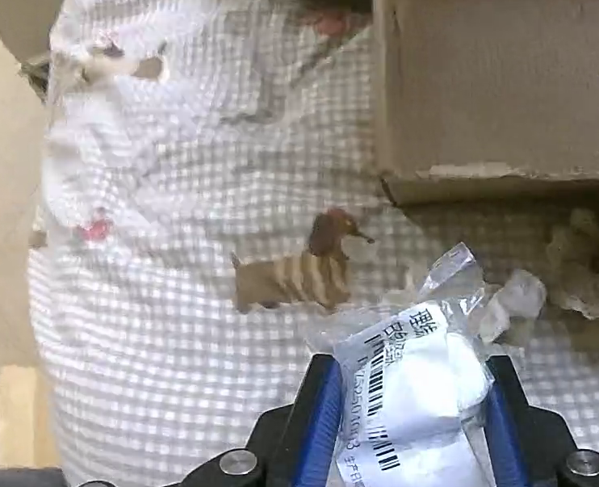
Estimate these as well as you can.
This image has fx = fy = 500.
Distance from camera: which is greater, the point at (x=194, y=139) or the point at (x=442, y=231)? the point at (x=194, y=139)
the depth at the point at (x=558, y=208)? 8.3 in.
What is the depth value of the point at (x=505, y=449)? 3.3 in from the camera.
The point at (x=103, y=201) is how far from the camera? Depth: 11.0 in.
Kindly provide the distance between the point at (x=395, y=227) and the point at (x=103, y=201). It's about 6.7 in.
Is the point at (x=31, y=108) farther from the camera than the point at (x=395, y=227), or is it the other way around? The point at (x=31, y=108) lies farther out.
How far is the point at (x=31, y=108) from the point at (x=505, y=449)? Estimated: 51.4 in.
